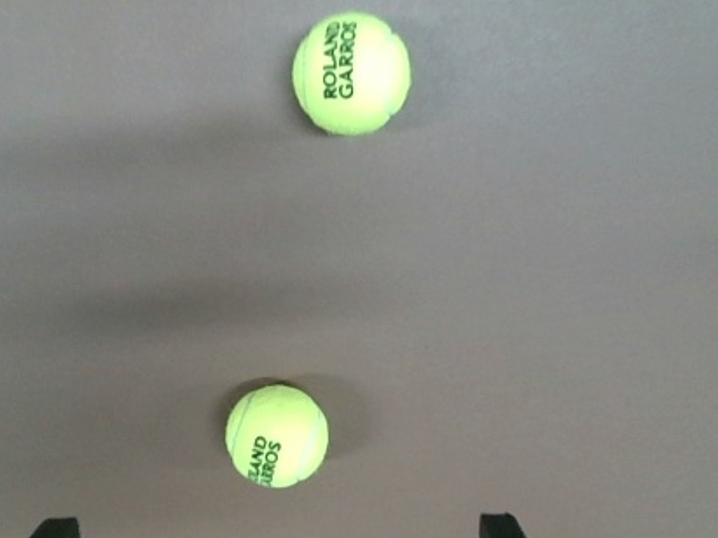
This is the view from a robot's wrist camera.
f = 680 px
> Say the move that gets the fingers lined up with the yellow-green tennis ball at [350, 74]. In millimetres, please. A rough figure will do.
right 26 millimeters / up 148 millimeters
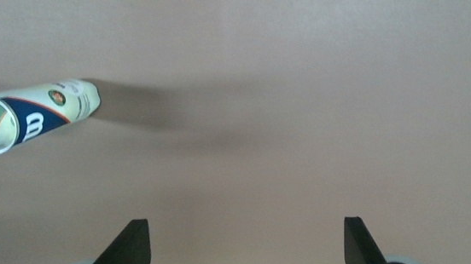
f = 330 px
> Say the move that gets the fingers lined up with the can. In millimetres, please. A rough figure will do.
left 302 millimeters / up 17 millimeters
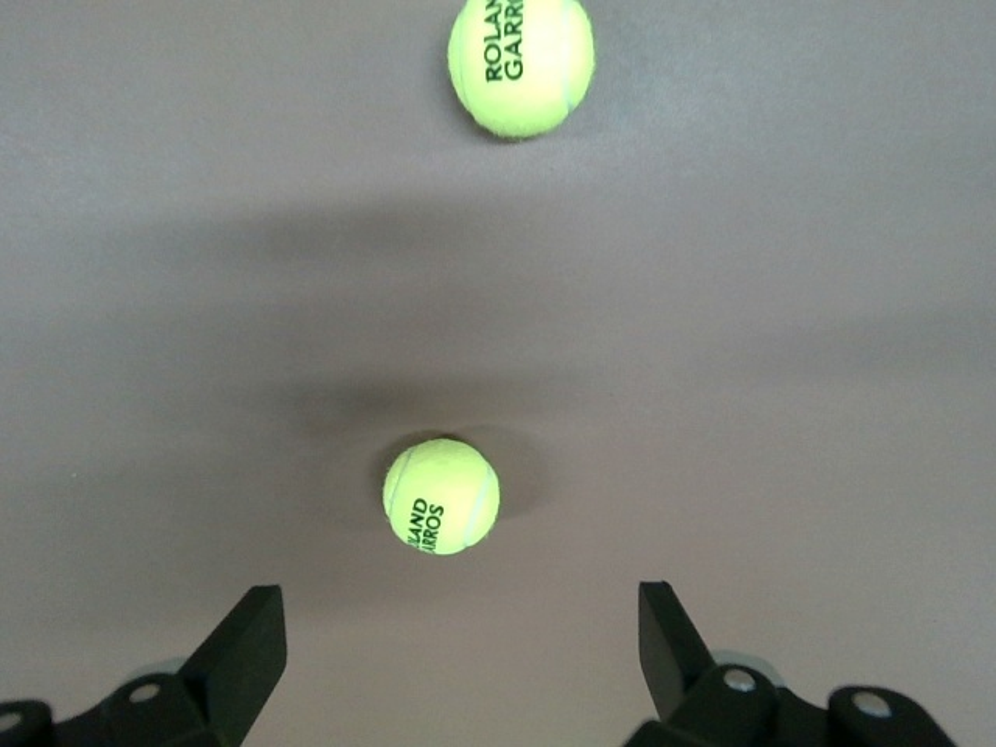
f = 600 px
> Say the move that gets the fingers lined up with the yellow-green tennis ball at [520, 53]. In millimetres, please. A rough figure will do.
right 20 millimeters / up 185 millimeters
